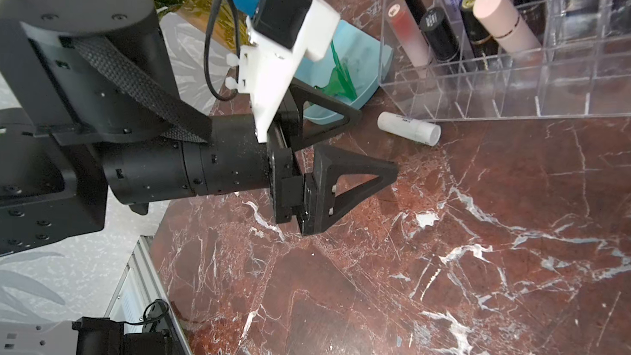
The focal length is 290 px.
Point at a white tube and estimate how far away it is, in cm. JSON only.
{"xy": [418, 131], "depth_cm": 28.2}
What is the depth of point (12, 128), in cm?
17.7
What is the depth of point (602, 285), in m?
0.190
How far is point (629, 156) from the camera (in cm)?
19.8
